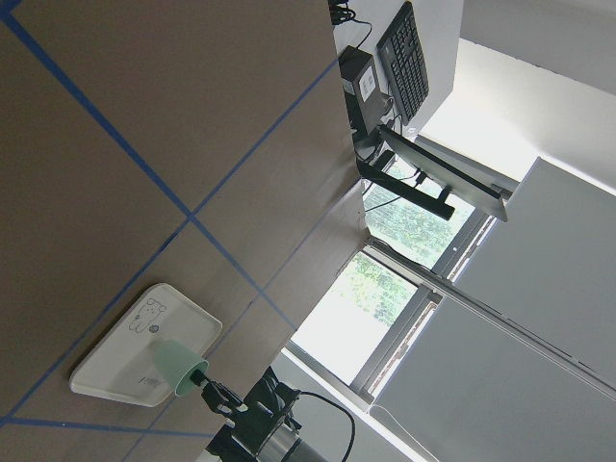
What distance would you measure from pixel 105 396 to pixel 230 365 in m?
0.419

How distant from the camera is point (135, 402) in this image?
889 mm

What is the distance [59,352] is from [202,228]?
0.288m

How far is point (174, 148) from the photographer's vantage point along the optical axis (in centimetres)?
63.4

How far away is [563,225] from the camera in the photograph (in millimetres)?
2580

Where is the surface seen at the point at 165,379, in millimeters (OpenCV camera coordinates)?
(-275, 282, 859)

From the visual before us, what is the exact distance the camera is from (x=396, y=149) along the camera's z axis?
3.856 ft

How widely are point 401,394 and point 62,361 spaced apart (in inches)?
79.09

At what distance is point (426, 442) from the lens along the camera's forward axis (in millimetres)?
2251

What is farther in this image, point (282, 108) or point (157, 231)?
point (282, 108)

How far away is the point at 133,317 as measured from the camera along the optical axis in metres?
0.751

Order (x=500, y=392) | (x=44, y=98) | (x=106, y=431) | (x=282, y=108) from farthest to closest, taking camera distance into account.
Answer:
(x=500, y=392), (x=106, y=431), (x=282, y=108), (x=44, y=98)

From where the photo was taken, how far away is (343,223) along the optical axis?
4.183 feet

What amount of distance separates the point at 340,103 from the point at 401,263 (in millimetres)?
679

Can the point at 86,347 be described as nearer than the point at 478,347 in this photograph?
Yes

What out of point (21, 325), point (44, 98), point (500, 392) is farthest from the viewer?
point (500, 392)

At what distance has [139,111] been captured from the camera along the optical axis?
0.555 metres

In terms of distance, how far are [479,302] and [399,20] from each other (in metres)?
0.833

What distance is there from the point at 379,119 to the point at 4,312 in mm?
972

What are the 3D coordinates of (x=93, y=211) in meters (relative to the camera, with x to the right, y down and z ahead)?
(-0.278, -0.028, 0.580)

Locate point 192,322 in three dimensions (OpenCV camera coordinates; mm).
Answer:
(-236, 183, 908)

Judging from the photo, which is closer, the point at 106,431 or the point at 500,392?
the point at 106,431

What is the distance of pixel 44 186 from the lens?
0.508 metres
